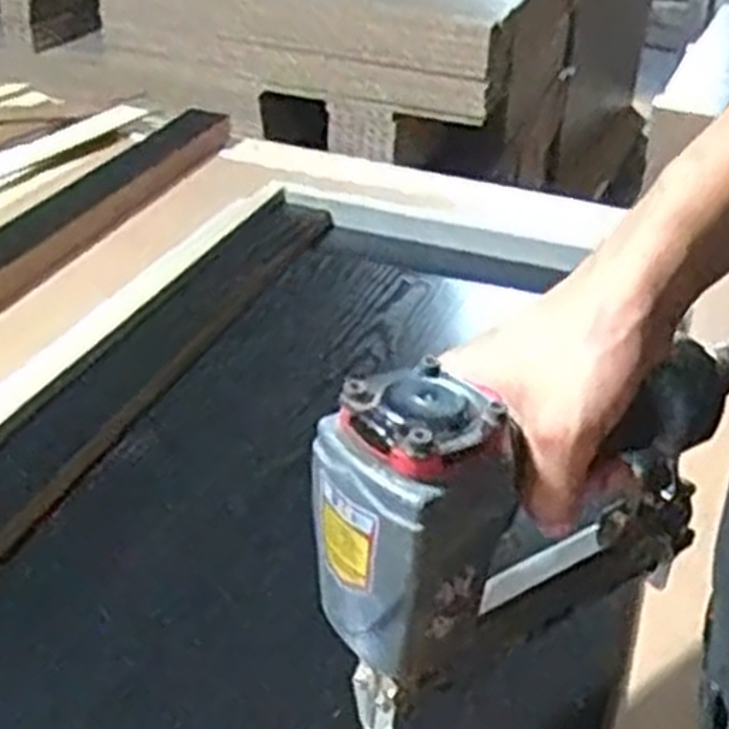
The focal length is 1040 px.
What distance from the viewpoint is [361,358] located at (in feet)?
2.730

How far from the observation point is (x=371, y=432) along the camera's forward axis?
36.3 centimetres

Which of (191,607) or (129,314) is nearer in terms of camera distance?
(191,607)

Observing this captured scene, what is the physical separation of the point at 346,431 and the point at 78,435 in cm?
37.7

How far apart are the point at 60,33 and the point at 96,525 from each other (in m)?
1.149

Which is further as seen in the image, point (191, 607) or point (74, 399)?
point (74, 399)

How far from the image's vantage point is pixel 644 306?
400mm

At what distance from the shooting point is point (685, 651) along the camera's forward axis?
58.7cm

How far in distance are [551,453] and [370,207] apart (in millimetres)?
694

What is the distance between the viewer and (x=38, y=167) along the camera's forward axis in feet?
3.603

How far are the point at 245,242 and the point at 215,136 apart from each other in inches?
11.81

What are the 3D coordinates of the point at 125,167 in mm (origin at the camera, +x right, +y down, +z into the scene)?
(-247, -203, 1078)

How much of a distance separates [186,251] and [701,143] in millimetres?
565

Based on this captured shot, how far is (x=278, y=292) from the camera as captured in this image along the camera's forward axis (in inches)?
35.20

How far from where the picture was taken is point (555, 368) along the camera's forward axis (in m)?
0.400

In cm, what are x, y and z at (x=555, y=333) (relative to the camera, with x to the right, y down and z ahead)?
(7.5, -1.2, 41.0)

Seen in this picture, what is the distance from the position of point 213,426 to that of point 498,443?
15.81 inches

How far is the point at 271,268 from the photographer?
91.7cm

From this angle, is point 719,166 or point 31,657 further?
point 31,657

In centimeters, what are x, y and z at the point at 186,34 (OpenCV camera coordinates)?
(-25.7, -47.6, 149.6)

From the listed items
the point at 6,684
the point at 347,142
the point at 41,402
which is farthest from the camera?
the point at 347,142

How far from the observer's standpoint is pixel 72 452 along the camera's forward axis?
0.691m

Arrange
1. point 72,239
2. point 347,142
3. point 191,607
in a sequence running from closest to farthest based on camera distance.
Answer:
point 191,607, point 72,239, point 347,142
